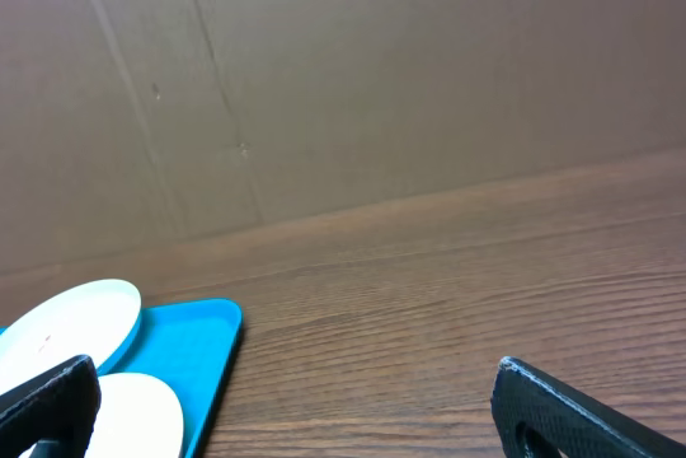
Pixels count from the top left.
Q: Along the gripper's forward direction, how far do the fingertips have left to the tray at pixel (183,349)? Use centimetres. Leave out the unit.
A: 25.9
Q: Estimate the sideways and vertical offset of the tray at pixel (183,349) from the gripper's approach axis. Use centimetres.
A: left: 11.4 / down: 21.7
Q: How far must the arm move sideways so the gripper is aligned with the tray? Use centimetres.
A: left: 11.4
